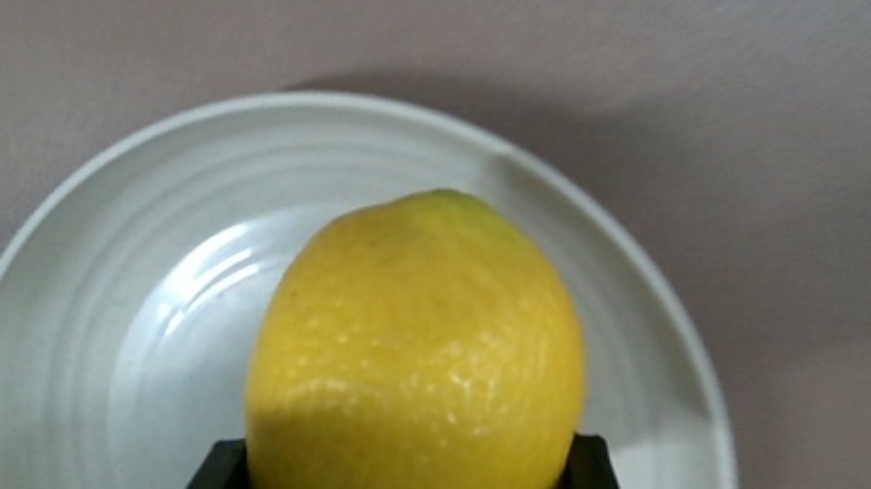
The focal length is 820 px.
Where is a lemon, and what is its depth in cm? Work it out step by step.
Location: (418, 374)
Opposite edges: (251, 366), (565, 452)
Apparent size = √((565 − 251)² + (452 − 366)²) = 326 px
True size ≈ 5.6 cm
Depth = focal length × true size / apparent size = 820 × 5.6 / 326 = 14.1 cm
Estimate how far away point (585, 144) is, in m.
0.204
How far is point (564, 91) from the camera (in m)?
0.203
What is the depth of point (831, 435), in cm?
20.5
